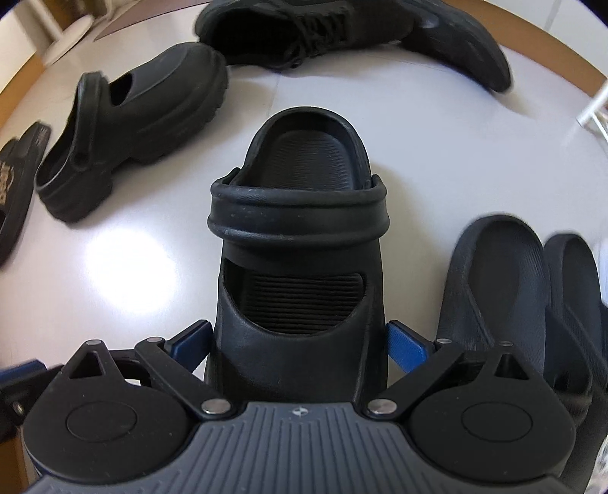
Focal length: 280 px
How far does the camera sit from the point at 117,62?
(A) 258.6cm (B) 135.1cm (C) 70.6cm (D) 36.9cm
D
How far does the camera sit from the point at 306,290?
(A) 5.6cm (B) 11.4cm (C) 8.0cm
B
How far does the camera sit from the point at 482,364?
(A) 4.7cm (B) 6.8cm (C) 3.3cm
B
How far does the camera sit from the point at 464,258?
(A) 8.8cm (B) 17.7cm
B
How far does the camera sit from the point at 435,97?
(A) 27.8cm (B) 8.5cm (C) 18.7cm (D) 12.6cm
A
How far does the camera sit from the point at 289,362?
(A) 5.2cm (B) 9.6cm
B
